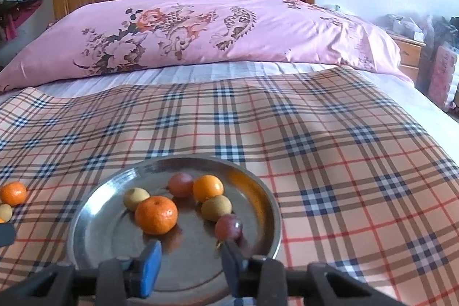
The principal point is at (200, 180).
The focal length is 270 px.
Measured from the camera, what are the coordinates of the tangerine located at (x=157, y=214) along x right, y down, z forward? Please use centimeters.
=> -3.6, 3.0, 26.7
